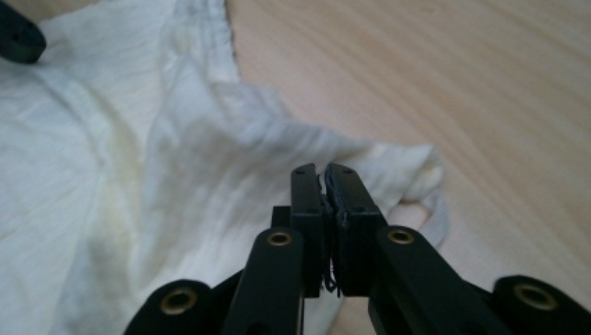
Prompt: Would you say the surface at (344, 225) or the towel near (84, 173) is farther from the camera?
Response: towel near (84, 173)

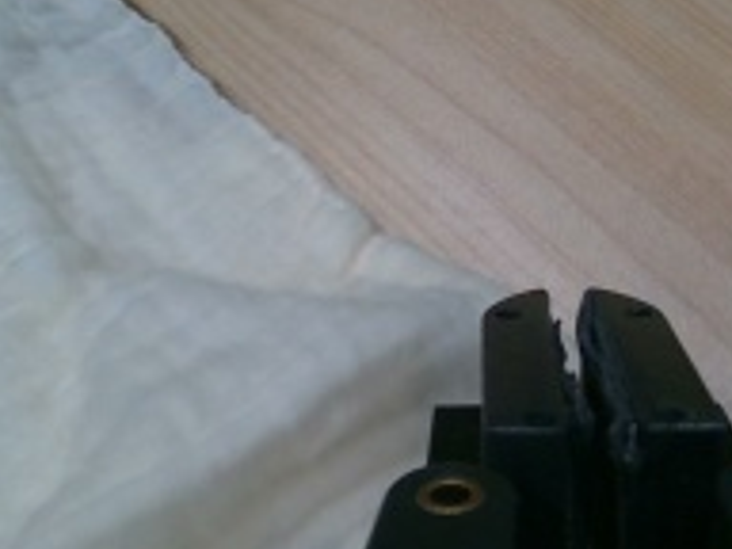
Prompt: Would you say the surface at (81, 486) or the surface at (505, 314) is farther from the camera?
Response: surface at (81, 486)

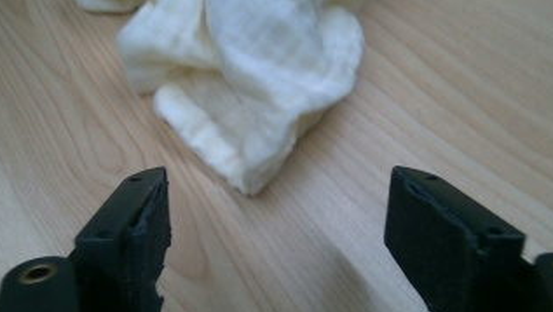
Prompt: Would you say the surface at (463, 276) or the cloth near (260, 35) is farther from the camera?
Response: cloth near (260, 35)

